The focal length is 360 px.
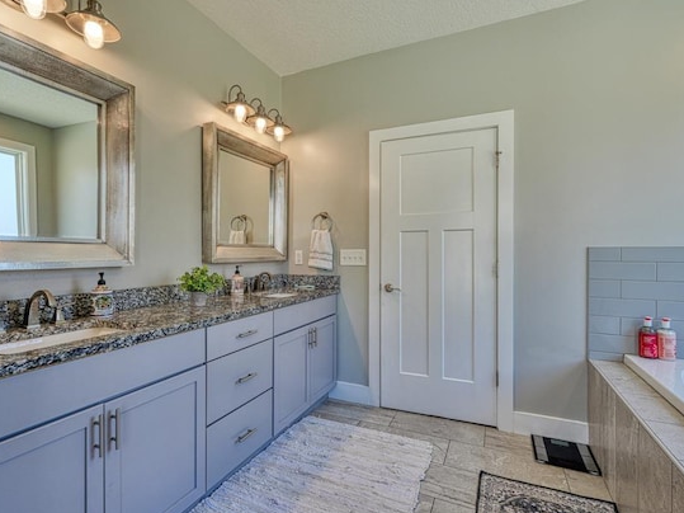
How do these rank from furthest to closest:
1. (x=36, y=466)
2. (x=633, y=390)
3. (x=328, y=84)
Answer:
(x=328, y=84), (x=633, y=390), (x=36, y=466)

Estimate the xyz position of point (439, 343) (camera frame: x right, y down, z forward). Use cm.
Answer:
(67, 60, 254)

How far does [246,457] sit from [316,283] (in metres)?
1.35

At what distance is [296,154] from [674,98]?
2384mm

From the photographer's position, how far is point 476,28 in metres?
2.42

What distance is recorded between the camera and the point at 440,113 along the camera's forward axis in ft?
8.28

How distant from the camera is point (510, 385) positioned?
236 cm

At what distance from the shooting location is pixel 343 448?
83.4 inches

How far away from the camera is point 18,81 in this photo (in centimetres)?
138

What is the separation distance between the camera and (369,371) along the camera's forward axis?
2.74 m

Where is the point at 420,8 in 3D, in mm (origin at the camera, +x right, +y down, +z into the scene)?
(481, -1530, 2218)

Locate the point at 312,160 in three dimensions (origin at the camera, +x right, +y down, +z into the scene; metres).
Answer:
(-0.24, -0.78, 2.90)

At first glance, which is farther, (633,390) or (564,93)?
(564,93)

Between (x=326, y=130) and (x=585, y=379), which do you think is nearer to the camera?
(x=585, y=379)

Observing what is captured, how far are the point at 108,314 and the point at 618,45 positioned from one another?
3.09 metres

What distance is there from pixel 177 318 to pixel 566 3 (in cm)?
281

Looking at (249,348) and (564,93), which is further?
(564,93)

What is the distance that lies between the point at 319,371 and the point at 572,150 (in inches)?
85.0

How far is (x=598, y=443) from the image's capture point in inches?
78.8

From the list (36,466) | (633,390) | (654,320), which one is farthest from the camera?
(654,320)

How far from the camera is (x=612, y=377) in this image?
74.8 inches

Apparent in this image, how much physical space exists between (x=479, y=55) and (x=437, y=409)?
243 cm

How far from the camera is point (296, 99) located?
2.96 metres
